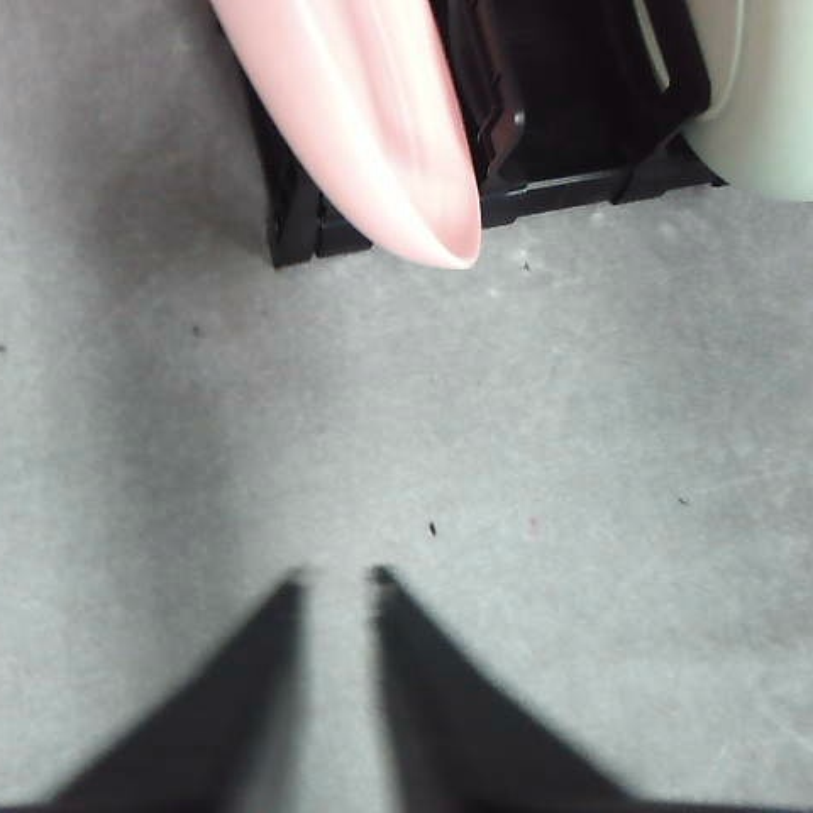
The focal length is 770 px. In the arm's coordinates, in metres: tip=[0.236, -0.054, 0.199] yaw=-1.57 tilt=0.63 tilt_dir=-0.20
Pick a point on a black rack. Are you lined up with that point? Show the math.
Black rack: at (575, 119)
Spot straight below the gripper: (276, 604)
Error right in the picture: about 0.127 m
Error up in the picture: about 0.210 m
Picture right, in the arm's axes = (cos(yaw), sin(yaw)) = (cos(-1.57), sin(-1.57)) = (0.001, -1.000)
Picture up, in the arm's axes = (-sin(yaw), cos(yaw)) = (1.000, 0.001)
Move = error right * picture right + error up * picture up = 0.127 * (0.001, -1.000) + 0.210 * (1.000, 0.001) = (0.210, -0.127) m
Goal = tip + move = (0.236, -0.054) + (0.210, -0.127) = (0.446, -0.181) m
Distance to move = sqrt(0.210^2 + (-0.127)^2) = 0.245 m
Lined up (within 0.02 m)? 0.245 >= 0.02, so no
